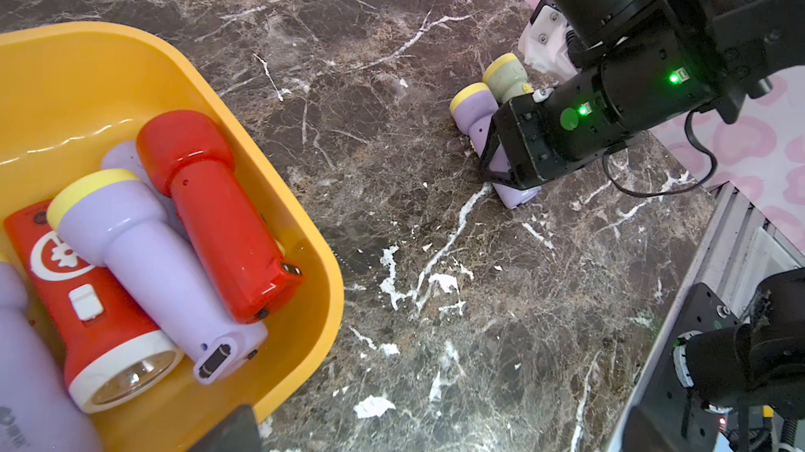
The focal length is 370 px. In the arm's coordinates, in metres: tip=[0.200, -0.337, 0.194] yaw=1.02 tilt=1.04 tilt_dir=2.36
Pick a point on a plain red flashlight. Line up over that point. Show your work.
Plain red flashlight: pixel (219, 215)
Spot straight below the gripper: (340, 436)
Error right in the picture ~ -0.087 m
Error up in the picture ~ 0.096 m
Picture right, in the arm's axes = (cos(yaw), sin(yaw)) = (cos(1.02), sin(1.02)) = (0.523, 0.852)
Picture up, in the arm's axes = (-sin(yaw), cos(yaw)) = (-0.852, 0.523)
Move = error right * picture right + error up * picture up = -0.087 * (0.523, 0.852) + 0.096 * (-0.852, 0.523) = (-0.127, -0.024) m
New position = tip + move = (0.200, -0.337) + (-0.127, -0.024) = (0.073, -0.361) m
Distance to move = sqrt((-0.127)**2 + (-0.024)**2) = 0.129 m
Lined up before moving (within 0.02 m)? 0.129 >= 0.02, so no
